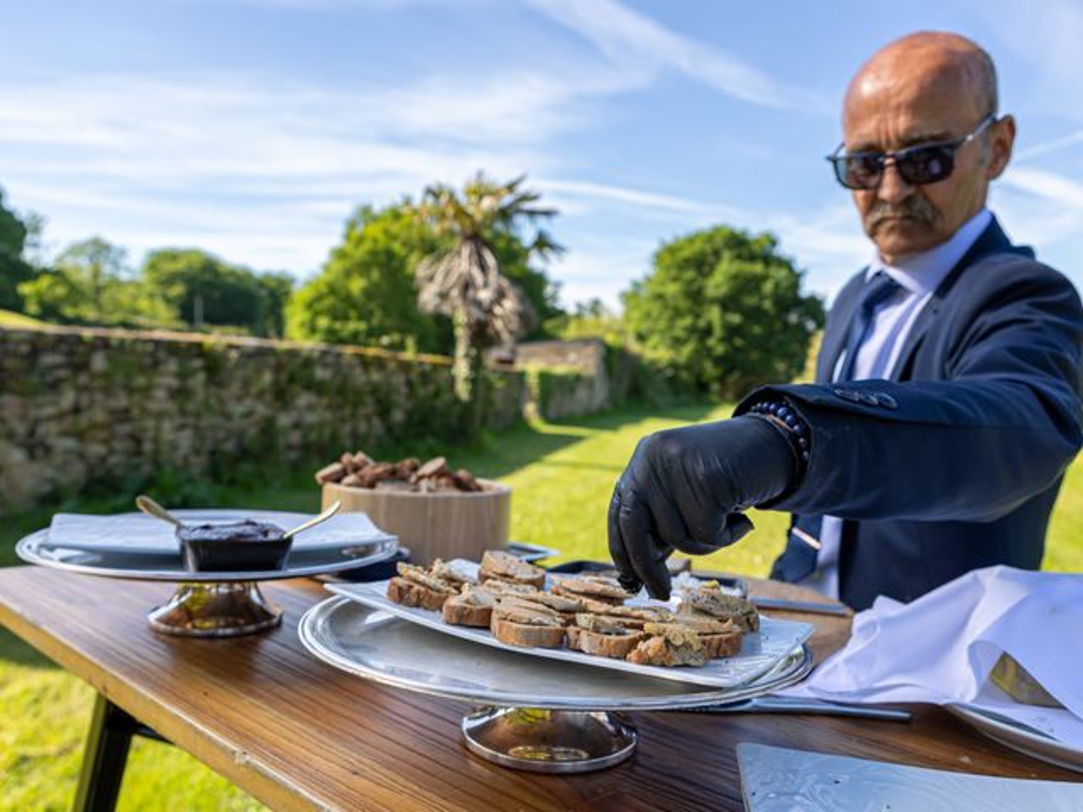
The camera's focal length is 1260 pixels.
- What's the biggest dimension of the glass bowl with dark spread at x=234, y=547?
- roughly 0.089 m
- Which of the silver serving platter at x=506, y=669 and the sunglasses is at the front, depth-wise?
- the silver serving platter
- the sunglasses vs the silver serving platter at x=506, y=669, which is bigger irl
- the silver serving platter
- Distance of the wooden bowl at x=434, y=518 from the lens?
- roughly 1.204 m
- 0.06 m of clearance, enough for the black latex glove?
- no
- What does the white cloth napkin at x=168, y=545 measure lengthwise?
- roughly 0.298 m
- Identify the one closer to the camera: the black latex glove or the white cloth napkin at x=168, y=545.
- the black latex glove
